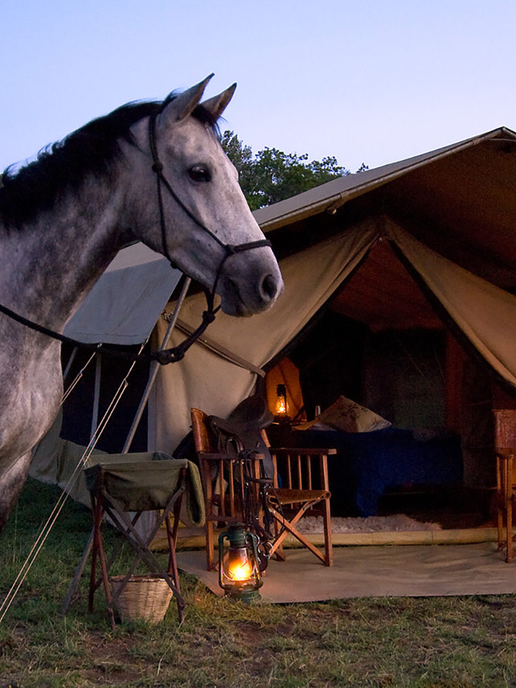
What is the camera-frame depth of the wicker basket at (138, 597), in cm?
402.0
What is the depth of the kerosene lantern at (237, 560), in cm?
443.8
